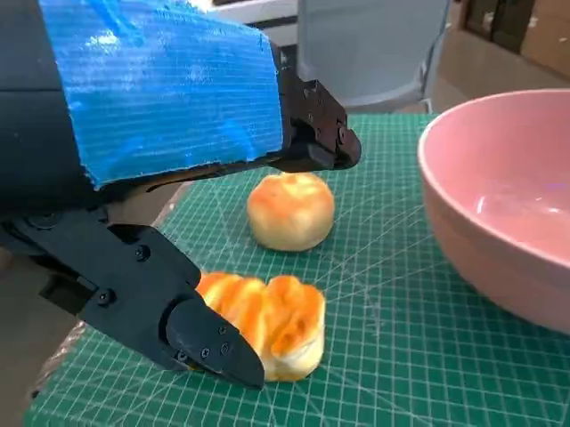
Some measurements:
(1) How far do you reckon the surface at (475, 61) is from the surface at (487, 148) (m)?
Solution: 2.667 meters
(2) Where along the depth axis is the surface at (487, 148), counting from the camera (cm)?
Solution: 28.3 centimeters
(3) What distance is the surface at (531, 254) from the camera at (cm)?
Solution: 15.4 centimeters
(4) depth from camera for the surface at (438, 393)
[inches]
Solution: 7.8 inches
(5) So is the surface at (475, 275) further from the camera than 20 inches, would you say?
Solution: No
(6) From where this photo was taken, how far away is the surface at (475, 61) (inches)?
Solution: 96.1 inches
